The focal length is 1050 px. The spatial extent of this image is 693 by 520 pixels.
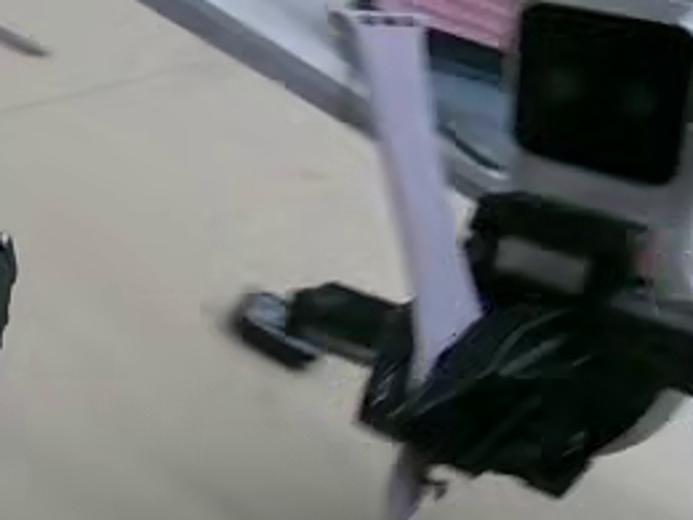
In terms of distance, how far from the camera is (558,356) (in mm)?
233

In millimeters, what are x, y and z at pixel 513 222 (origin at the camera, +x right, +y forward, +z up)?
(39, 251, 9)

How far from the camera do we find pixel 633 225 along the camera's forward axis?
24.4cm

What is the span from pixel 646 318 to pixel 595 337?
0.01 m

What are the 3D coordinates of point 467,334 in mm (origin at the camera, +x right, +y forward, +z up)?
(26, 232, -16)

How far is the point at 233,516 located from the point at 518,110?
159mm

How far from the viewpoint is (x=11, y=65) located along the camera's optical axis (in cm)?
54.5

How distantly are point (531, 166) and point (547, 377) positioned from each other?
0.170 feet

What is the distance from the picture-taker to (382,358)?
9.50 inches

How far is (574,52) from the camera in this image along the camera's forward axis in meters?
0.23

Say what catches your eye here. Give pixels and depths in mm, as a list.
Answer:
- held strap (403,193): 223 mm

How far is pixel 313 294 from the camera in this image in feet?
0.90

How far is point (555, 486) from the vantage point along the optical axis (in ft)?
0.79

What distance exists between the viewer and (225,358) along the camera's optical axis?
1.327ft
